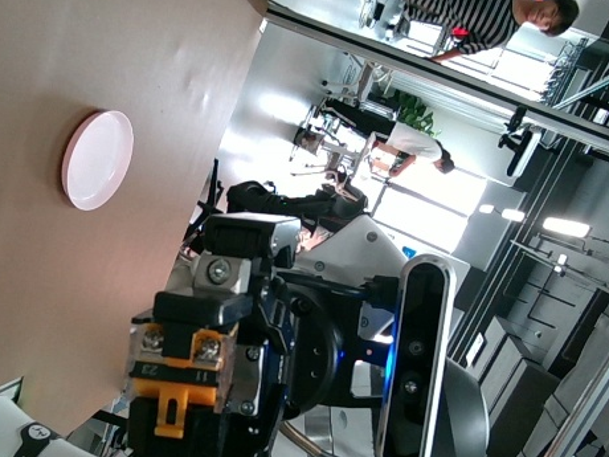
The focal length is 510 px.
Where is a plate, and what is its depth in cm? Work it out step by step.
Location: (98, 151)
Endpoints: (82, 208), (110, 111)
Span in the image = √((110 - 82)² + (208 - 111)²) = 101 px
Real span ≈ 18.3 cm
Depth = focal length × real span / span in the image = 510 × 18.3 / 101 = 92.4 cm
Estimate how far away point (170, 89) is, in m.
1.07
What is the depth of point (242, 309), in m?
0.16
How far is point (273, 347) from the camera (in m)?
0.18
